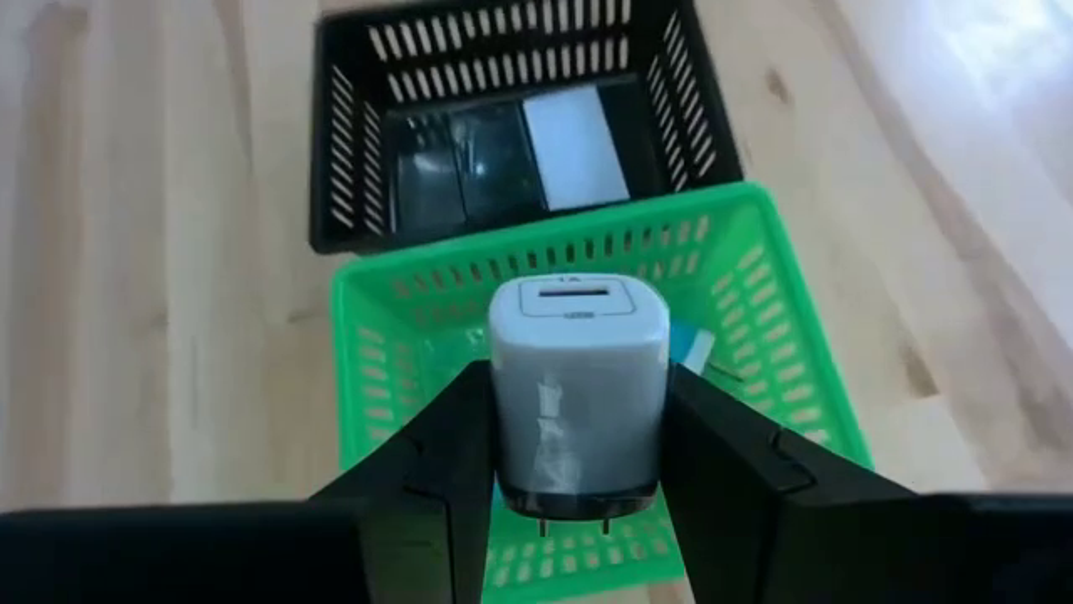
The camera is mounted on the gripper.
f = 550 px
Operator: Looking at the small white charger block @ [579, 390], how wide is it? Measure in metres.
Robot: 0.027
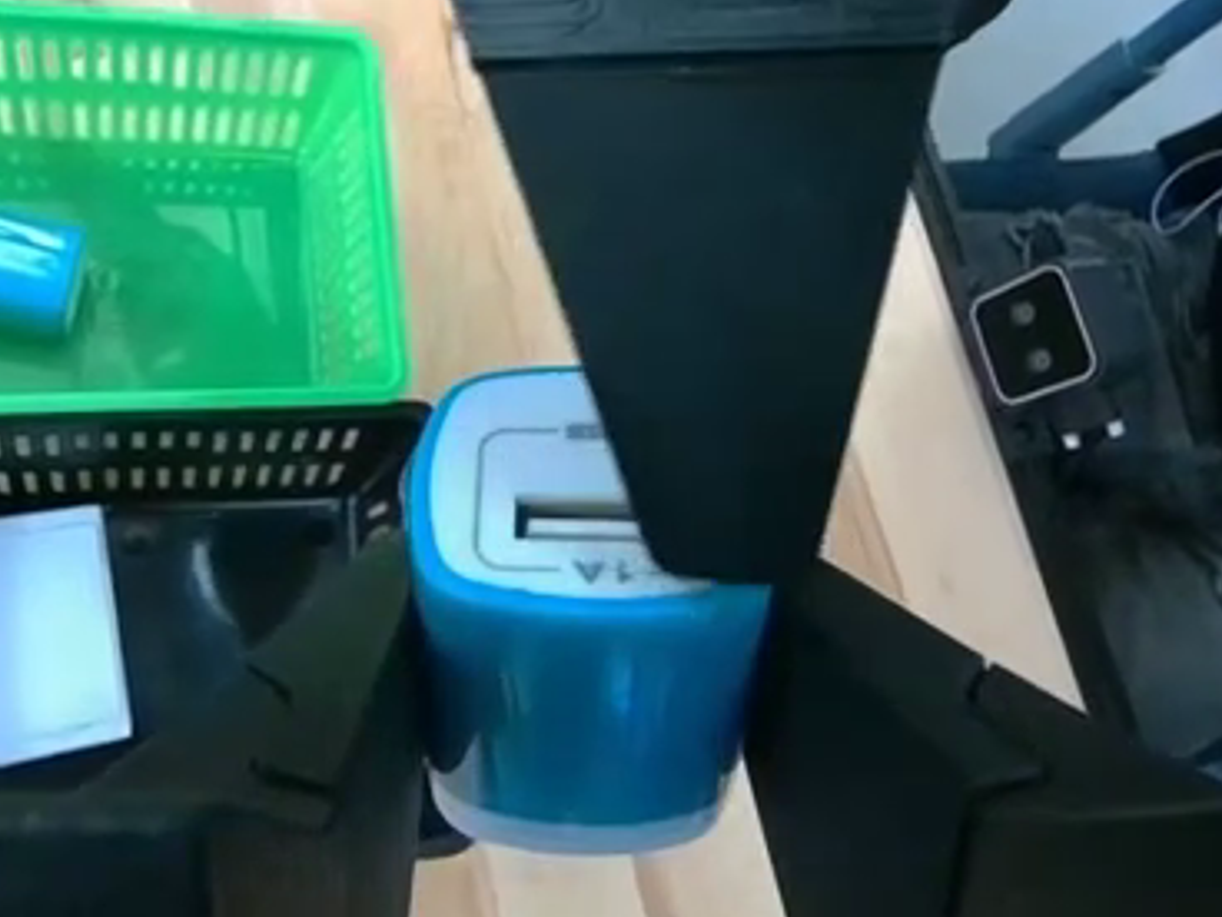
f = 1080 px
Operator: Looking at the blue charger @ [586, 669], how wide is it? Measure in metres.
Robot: 0.026
